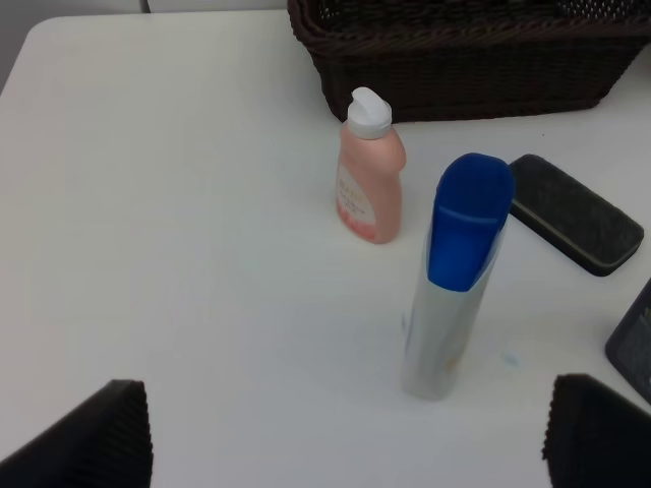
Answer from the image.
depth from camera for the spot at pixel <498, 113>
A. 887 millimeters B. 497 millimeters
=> B.
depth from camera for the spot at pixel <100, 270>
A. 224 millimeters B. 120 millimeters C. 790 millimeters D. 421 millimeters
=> D.
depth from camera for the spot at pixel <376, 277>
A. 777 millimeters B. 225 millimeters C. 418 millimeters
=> C.
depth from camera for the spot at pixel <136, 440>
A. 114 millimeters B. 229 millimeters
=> A.
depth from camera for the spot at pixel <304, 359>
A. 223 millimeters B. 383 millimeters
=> B.
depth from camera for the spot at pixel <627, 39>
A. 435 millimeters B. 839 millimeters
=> A.
